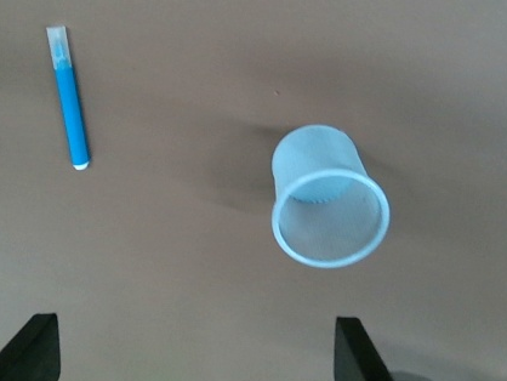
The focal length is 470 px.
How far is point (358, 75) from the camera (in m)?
0.41
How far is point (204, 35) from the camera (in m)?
0.40
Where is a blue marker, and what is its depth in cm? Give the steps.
Location: (56, 34)
Endpoints: (55, 27), (82, 169)
Size in the image = √((82 − 55)² + (169 − 27)²) = 145 px
Real size ≈ 13.1 cm
Depth = focal length × real size / size in the image = 470 × 13.1 / 145 = 42.5 cm
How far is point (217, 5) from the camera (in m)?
0.39
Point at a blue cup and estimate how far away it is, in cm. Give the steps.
Location: (331, 210)
Endpoints: (330, 128), (330, 267)
Size in the image = 267 − 128 = 139 px
Real size ≈ 12.4 cm
Depth = focal length × real size / size in the image = 470 × 12.4 / 139 = 41.9 cm
